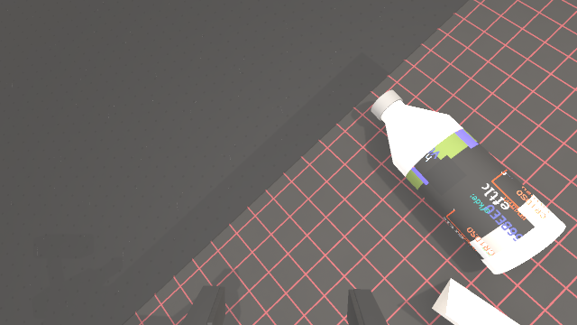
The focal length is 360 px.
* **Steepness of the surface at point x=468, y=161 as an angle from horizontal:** 8 deg
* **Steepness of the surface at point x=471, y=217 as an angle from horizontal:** 44 deg
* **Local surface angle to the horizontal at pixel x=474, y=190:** 15 deg
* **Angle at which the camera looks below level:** 69 deg
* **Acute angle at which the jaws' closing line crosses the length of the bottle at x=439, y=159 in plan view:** 53 deg
